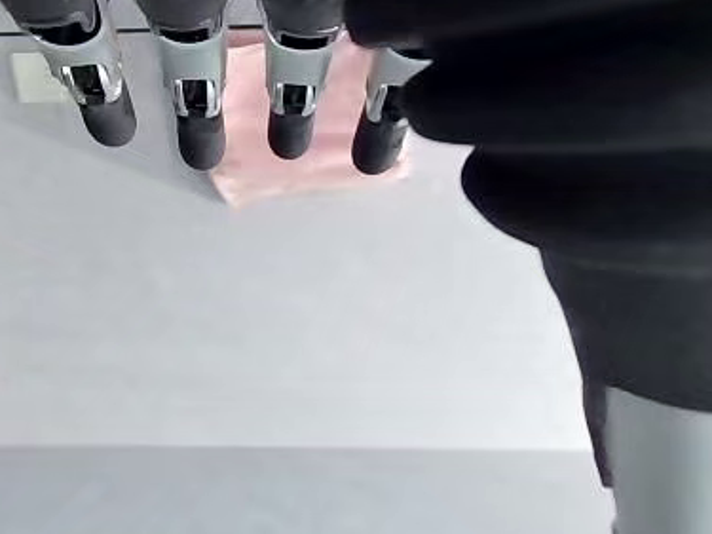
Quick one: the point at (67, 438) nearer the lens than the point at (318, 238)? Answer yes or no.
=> no
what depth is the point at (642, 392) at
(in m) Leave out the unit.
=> 0.086
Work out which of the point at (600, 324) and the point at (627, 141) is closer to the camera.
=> point at (627, 141)
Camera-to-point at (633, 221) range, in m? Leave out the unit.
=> 0.062
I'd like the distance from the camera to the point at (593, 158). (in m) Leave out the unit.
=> 0.065
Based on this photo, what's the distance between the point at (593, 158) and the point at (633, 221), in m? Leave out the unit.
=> 0.008
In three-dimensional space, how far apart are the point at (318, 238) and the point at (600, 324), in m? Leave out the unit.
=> 0.846
